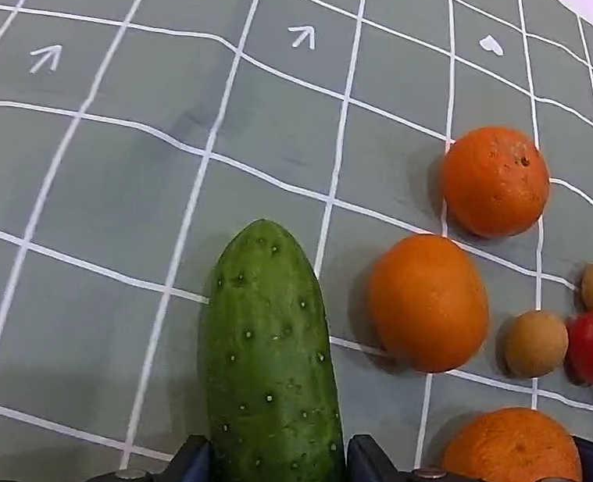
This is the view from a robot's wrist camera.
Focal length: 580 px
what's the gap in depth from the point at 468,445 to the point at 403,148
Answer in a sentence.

Relative to the camera, the point at 403,148 is deeper than the point at 468,445 by 6.1 cm.

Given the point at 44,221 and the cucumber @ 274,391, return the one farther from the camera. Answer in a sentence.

Comparing how far the point at 44,221 and the cucumber @ 274,391 are from the camera, the farther is the point at 44,221.

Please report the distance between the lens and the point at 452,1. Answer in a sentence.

The estimated depth of the point at 452,1 from the camera is 28.3 cm.

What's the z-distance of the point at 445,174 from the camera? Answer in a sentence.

The estimated depth of the point at 445,174 from the camera is 21.5 cm.

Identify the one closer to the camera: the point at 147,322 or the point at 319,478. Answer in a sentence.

The nearer to the camera, of the point at 147,322 and the point at 319,478, is the point at 319,478.

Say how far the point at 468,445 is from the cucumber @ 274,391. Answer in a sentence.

The distance separating the point at 468,445 and the cucumber @ 274,391 is roughly 7.4 cm.

